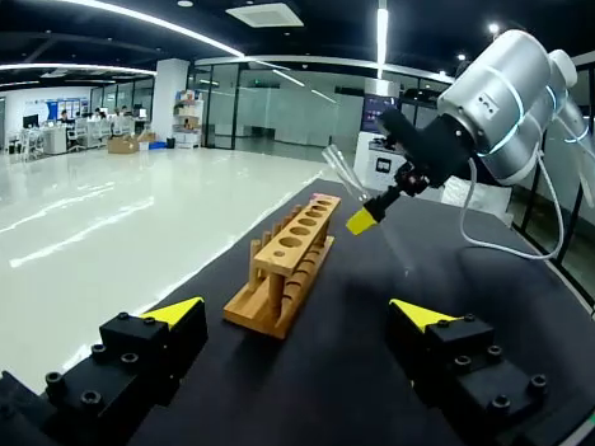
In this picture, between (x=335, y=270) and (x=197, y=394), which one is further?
(x=335, y=270)

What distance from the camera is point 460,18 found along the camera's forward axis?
7.537ft

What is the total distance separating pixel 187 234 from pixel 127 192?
60.93 inches

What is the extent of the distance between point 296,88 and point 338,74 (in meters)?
1.024

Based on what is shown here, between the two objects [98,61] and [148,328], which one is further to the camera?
[98,61]

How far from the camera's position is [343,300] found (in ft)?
1.058

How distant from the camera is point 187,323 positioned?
95 millimetres

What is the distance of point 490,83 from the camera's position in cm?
22.8

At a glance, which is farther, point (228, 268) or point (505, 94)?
point (228, 268)

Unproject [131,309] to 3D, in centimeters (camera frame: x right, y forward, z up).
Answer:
(-93.6, 124.8, -50.1)

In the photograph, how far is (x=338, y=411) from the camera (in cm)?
17.3

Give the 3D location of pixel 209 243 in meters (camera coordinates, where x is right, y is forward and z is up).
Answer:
(-0.735, 2.145, -0.175)

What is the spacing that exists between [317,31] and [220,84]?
283.9 cm

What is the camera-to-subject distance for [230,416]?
0.524 ft

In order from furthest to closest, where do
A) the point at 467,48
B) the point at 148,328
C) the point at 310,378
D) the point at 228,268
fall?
the point at 467,48
the point at 228,268
the point at 310,378
the point at 148,328

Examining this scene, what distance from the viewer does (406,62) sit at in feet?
14.859

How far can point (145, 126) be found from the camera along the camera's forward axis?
5748mm

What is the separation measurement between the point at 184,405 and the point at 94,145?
7308 mm

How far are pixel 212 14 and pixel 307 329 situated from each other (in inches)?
194.47

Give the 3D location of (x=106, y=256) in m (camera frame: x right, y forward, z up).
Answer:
(-1.464, 1.660, -0.277)

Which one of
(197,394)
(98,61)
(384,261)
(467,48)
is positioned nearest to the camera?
(197,394)

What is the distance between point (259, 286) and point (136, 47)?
6.259 meters

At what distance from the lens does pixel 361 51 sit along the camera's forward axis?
4.545 m
